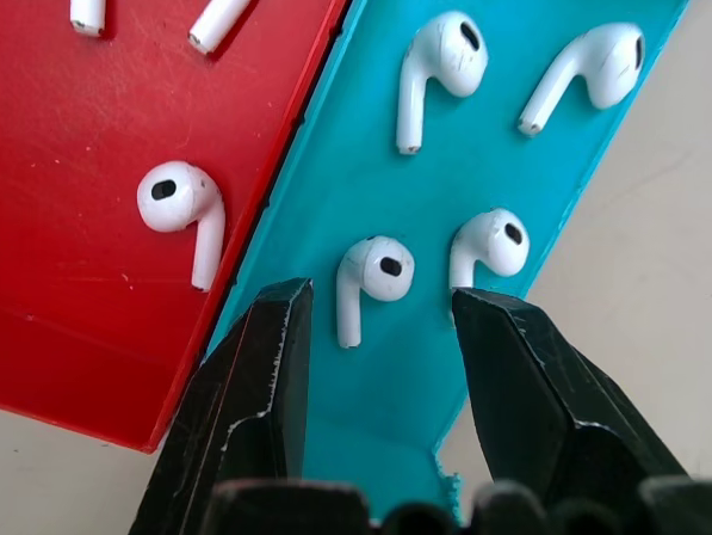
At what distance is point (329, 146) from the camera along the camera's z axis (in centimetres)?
11.0

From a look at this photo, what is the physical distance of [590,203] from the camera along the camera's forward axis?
12.2 cm

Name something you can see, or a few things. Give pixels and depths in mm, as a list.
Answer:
- tiny glossy white earbud (369, 281): 109 mm

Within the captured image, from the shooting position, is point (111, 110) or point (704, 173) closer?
point (111, 110)

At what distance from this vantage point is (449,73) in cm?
10.3

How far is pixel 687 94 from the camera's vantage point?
11.7 cm

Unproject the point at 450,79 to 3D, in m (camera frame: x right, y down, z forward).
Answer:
(0.021, -0.041, 0.104)

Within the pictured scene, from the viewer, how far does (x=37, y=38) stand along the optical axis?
0.098 m

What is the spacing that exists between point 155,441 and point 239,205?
53mm

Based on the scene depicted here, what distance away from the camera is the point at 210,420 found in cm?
6.1

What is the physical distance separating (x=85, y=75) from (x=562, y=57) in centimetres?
10.6

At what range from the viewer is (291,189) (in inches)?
4.36

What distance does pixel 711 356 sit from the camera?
0.138 meters

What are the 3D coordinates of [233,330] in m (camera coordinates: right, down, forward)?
(-0.021, 0.011, 0.080)

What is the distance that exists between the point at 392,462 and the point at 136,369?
0.068 metres

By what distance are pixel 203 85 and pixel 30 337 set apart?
70 millimetres
